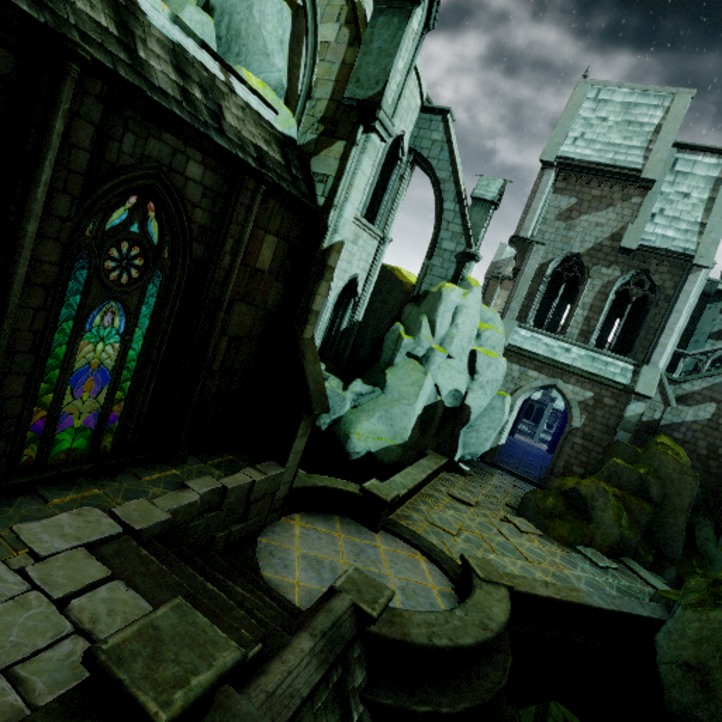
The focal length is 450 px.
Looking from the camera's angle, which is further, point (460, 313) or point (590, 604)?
point (460, 313)

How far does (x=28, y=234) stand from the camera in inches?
199

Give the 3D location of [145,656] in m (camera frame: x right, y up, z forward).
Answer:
(-1.74, -2.39, 3.58)

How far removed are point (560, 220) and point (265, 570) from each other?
22.7 meters

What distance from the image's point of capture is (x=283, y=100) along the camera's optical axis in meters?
10.8

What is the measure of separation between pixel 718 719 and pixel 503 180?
62.1 feet

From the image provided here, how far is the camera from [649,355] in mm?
22218

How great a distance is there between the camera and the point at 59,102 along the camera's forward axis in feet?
16.0

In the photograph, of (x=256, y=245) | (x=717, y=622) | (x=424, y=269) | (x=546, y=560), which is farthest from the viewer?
(x=424, y=269)

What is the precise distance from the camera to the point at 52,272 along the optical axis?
5.50 metres

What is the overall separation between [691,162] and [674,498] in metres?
16.9

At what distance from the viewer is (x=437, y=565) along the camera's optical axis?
467 inches

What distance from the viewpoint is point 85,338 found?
29.0 feet

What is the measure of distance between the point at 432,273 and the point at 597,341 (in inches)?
704

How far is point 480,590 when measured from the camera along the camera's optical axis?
9.77 metres

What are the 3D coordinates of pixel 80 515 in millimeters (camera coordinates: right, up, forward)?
(-3960, -2185, 6205)

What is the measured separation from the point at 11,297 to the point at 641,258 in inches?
996

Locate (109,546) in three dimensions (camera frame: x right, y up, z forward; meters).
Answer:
(-3.38, -2.48, 5.90)

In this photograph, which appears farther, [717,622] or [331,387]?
[331,387]

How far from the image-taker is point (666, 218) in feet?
74.4

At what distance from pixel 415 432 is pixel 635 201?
16.1m

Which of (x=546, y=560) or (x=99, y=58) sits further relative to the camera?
(x=546, y=560)

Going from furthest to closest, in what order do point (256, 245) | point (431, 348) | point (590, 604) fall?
1. point (431, 348)
2. point (590, 604)
3. point (256, 245)
